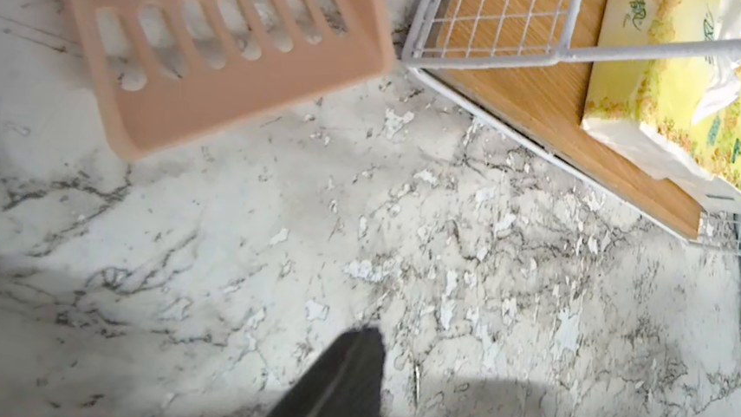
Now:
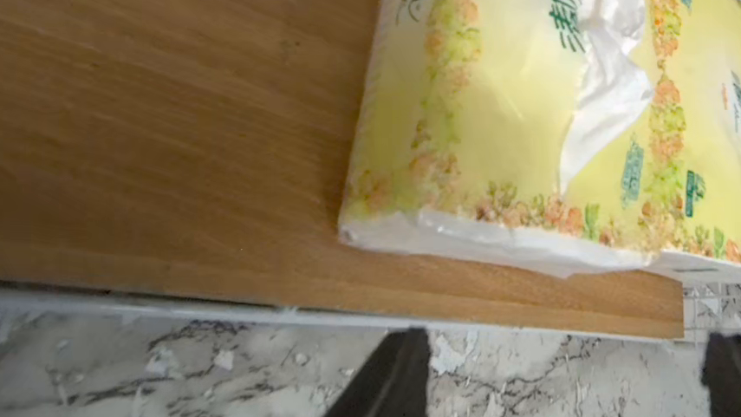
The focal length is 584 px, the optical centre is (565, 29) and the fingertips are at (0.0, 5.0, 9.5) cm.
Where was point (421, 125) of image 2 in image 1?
[644, 83]
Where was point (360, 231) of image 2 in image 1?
[593, 125]
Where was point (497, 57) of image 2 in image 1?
[678, 59]
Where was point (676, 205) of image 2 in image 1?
[728, 154]
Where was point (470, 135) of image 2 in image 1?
[663, 93]
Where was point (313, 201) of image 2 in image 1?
[571, 105]
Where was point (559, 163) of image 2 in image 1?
[692, 116]
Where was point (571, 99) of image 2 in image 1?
[704, 87]
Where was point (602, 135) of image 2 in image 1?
[710, 108]
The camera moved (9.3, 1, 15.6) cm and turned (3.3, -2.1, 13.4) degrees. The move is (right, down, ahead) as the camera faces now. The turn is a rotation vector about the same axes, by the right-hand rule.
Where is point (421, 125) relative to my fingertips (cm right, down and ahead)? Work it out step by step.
Same point in image 1: (644, 83)
Lens distortion: small
With the camera's turn undone = (644, 83) rotated by (-3.3, 2.1, -13.4) degrees = (681, 95)
Disparity in x = 681 - 421 = 260 px
Pixels from centre = 681 - 565 = 116 px
Depth = (focal length · move right - pixels from centre · move ahead) / disparity = (584 · 9.3 - 116 · 15.6) / 260 = (5431.2 - 1809.6) / 260 = 3621.6 / 260 = 13.9 cm
Right of the camera ≈ -3.4 cm
Down from the camera ≈ 2.1 cm
Offset = (right, down, depth) - fingertips = (-3.4, 2.1, 13.9) - (0.0, 5.0, 9.5) = (-3.4, -2.9, 4.4) cm
If I closed now, would that point be between the fingertips? no
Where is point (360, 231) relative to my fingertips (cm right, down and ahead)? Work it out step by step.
Same point in image 1: (593, 125)
Lens distortion: small
With the camera's turn undone = (593, 125) rotated by (-3.3, 2.1, -13.4) degrees = (640, 148)
Disparity in x = 640 - 360 = 280 px
Pixels from centre = 640 - 565 = 75 px
Depth = (focal length · move right - pixels from centre · move ahead) / disparity = (584 · 9.3 - 75 · 15.6) / 280 = (5431.2 - 1170) / 280 = 4261.2 / 280 = 15.2 cm
Right of the camera ≈ -5.3 cm
Down from the camera ≈ 4.9 cm
Offset = (right, down, depth) - fingertips = (-5.3, 4.9, 15.2) - (0.0, 5.0, 9.5) = (-5.3, -0.1, 5.7) cm
If I closed now, would that point be between the fingertips? no
